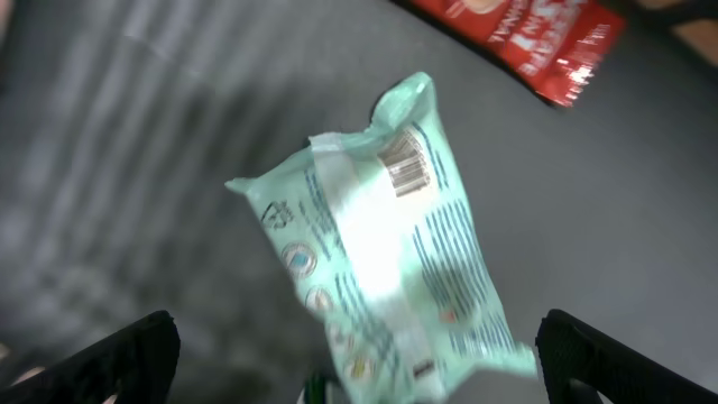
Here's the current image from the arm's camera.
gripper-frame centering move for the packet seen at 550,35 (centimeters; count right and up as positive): [6.9, 6.9]
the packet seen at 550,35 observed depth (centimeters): 13.0
